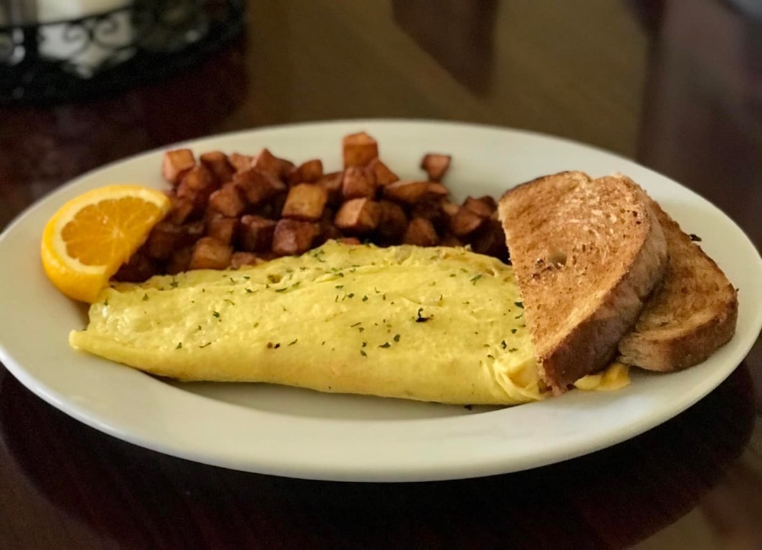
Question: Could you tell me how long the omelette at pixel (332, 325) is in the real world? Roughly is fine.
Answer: 7 in

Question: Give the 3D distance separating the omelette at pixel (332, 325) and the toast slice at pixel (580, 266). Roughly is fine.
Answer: 4 in

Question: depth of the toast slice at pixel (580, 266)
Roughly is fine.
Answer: 21 in

